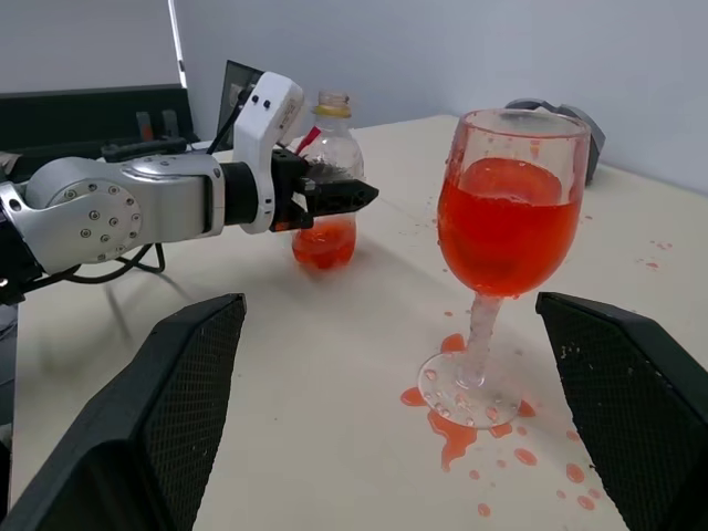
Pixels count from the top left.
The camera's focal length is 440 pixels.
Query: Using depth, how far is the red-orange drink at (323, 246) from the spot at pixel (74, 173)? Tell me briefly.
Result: ~197 millimeters
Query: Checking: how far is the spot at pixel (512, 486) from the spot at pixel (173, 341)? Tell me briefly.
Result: approx 226 millimeters
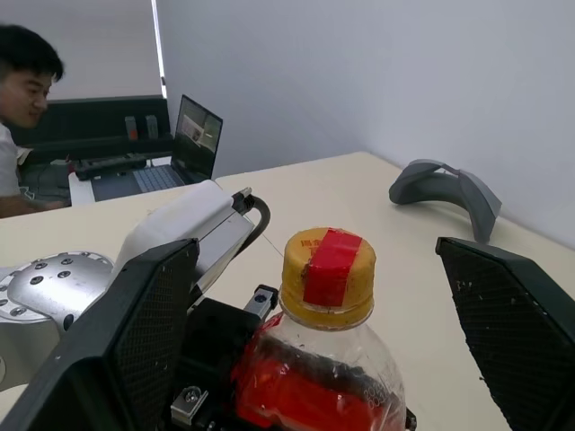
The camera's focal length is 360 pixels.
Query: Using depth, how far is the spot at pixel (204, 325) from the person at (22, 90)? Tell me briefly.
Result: ~1033 millimeters
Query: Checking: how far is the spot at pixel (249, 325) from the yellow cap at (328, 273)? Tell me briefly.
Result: approx 67 millimeters
